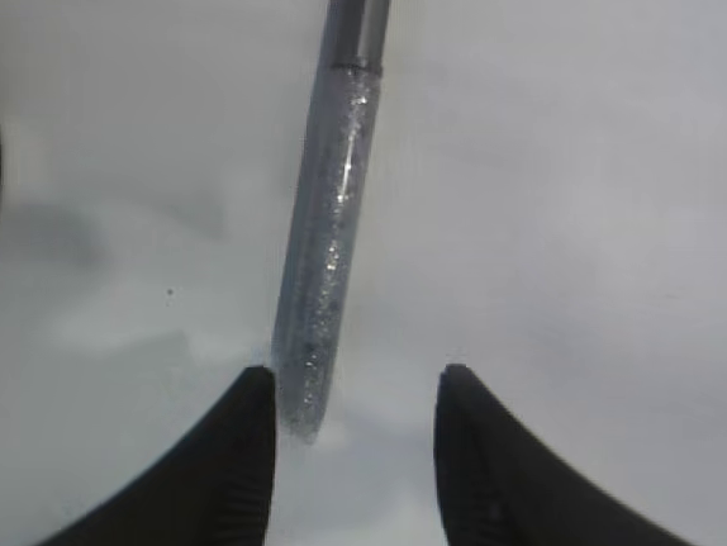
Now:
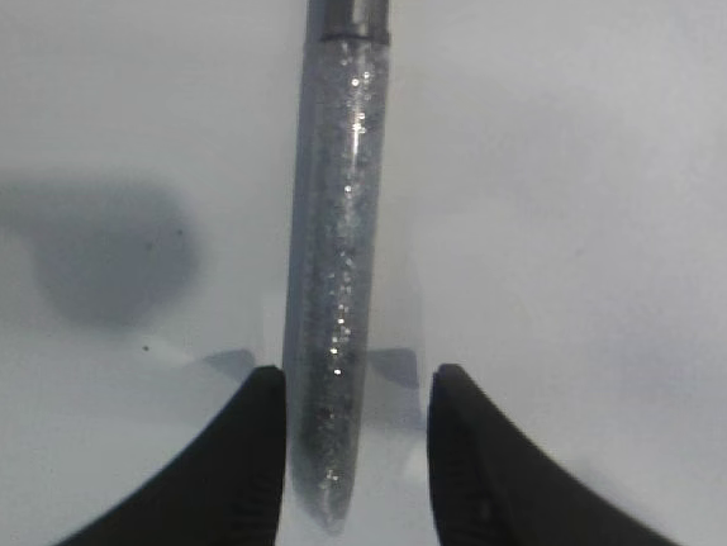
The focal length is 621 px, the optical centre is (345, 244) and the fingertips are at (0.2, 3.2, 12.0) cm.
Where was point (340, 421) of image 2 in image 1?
[320, 354]
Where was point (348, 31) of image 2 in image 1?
[353, 62]
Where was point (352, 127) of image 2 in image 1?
[349, 133]
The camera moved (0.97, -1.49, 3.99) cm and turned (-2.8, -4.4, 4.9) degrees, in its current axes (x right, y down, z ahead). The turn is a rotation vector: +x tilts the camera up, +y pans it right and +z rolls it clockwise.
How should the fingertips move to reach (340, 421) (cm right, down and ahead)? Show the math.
Same point in image 1: (320, 354)
Lens distortion: small
Without the rotation = (320, 354) rotated by (2.8, 4.4, -4.9) degrees = (376, 323)
Parallax in y = 323 - 421 = -98 px
Pixels from centre = 323 - 244 = 79 px
Depth = (focal length * move down - pixels from centre * move ahead) / parallax = (621 * (-1.49) - 79 * 3.99) / (-98) = (-925.29 - 315.21) / (-98) = -1240.5 / (-98) = 12.7 cm
Right of the camera = (x - centre x) * depth / focal length = (340 - 345) * 12.7 / 621 = -0.1 cm
Down from the camera = (y - centre y) * depth / focal length = (421 - 244) * 12.7 / 621 = 3.6 cm
Offset = (right, down, depth) - fingertips = (-0.1, 3.6, 12.7) - (0.2, 3.2, 12.0) = (-0.3, 0.4, 0.7) cm
Would closing now pinch that exact spot? yes
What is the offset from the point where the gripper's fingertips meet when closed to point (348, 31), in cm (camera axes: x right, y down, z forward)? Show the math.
Same point in image 1: (353, 62)
Lens distortion: small
Without the rotation = (353, 62) rotated by (2.8, 4.4, -4.9) degrees = (384, 26)
Parallax in x = 384 - 348 = 36 px
Pixels from centre = 384 - 345 = 39 px
Depth = (focal length * move right - pixels from centre * move ahead) / parallax = (621 * 0.97 - 39 * 3.99) / 36 = (602.37 - 155.61) / 36 = 446.76 / 36 = 12.4 cm
Right of the camera = (x - centre x) * depth / focal length = (348 - 345) * 12.4 / 621 = 0.1 cm
Down from the camera = (y - centre y) * depth / focal length = (31 - 244) * 12.4 / 621 = -4.3 cm
Offset = (right, down, depth) - fingertips = (0.1, -4.3, 12.4) - (0.2, 3.2, 12.0) = (-0.1, -7.5, 0.4) cm
Would closing now pinch that exact spot? no
